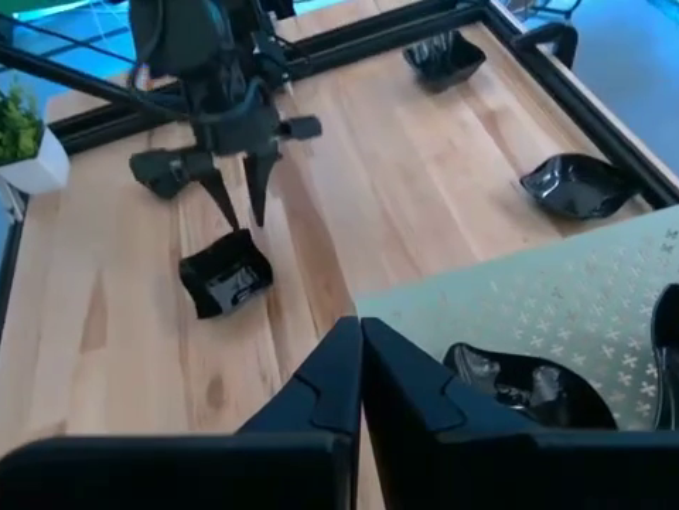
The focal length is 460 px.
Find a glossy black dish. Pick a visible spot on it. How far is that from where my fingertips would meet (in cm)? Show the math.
Where the fingertips would meet: at (366, 334), depth ≈ 10.9 cm
Glossy black dish: at (577, 186), depth ≈ 47.2 cm
Ahead = object depth - fingertip depth = 47.2 - 10.9 = 36.3 cm
Right of the fingertips ≈ 25.4 cm
Down from the fingertips ≈ -9.0 cm
Straight-line distance = sqrt(ahead^2 + right^2 + down^2) = sqrt(36.3^2 + 25.4^2 + (-9.0)^2) = 45.2 cm
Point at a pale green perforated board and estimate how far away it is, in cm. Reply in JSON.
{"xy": [556, 302], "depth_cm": 26.7}
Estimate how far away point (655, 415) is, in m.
0.22
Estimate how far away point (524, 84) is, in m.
0.59
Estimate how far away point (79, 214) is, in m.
0.62
